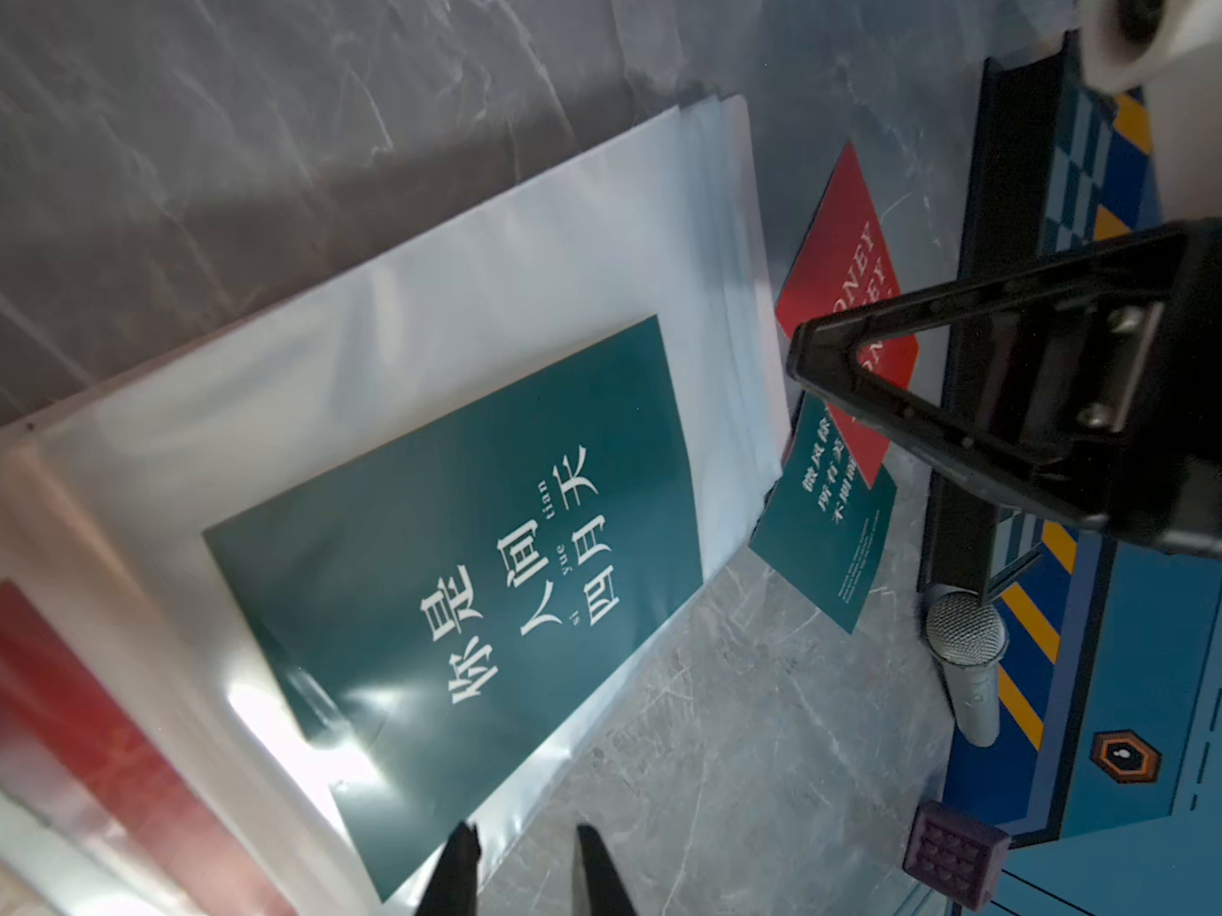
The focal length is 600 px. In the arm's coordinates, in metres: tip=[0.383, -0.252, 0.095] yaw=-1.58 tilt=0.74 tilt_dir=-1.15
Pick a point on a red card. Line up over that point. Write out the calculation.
Red card: pixel (839, 275)
Spot straight below the gripper: (373, 720)
Error right in the image ≈ 0.251 m
Error up in the image ≈ 0.124 m
Image right, in the arm's axes = (cos(yaw), sin(yaw)) = (cos(-1.58), sin(-1.58)) = (-0.009, -1.000)
Image up, in the arm's axes = (-sin(yaw), cos(yaw)) = (1.000, -0.009)
Move = error right * image right + error up * image up = 0.251 * (-0.009, -1.000) + 0.124 * (1.000, -0.009) = (0.122, -0.252) m
New position = tip + move = (0.383, -0.252) + (0.122, -0.252) = (0.505, -0.504) m
Length of the move = sqrt(0.122^2 + (-0.252)^2) = 0.280 m
Lined up before moving (within 0.02 m)? 0.280 >= 0.02, so no
